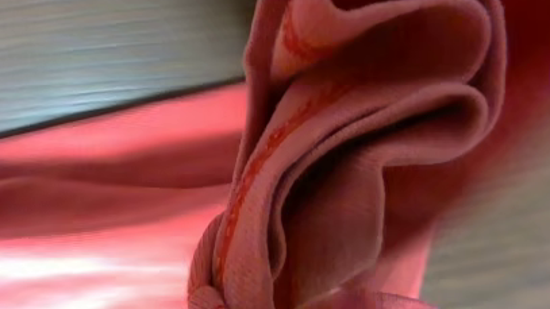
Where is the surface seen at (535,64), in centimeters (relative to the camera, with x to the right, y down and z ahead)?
(10.7, -3.7, 18.9)

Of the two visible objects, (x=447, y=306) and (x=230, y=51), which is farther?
(x=447, y=306)

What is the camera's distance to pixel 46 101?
0.522 feet

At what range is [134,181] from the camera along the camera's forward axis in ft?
0.568

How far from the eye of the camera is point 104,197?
17.1 centimetres

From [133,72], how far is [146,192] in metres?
0.048

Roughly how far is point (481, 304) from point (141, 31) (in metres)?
0.203

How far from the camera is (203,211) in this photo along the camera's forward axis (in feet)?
0.577

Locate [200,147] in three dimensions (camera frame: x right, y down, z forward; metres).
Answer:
(-0.030, -0.003, 0.172)

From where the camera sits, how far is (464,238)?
0.687 ft

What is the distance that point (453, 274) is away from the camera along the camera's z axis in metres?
0.215

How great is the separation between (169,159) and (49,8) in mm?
70

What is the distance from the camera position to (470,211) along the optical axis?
205mm

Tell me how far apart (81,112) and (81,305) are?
0.275 feet

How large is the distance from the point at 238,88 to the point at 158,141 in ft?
0.123

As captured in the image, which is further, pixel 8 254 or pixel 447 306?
pixel 447 306

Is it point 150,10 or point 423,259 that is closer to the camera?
point 150,10

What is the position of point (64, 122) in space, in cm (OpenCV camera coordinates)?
(-8.1, -1.2, 16.2)

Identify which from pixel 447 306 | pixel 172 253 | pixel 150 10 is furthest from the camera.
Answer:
pixel 447 306

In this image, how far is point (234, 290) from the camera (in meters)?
0.082

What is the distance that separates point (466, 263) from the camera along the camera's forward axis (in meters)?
0.214

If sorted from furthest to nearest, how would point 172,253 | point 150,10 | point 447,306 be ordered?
point 447,306 → point 172,253 → point 150,10
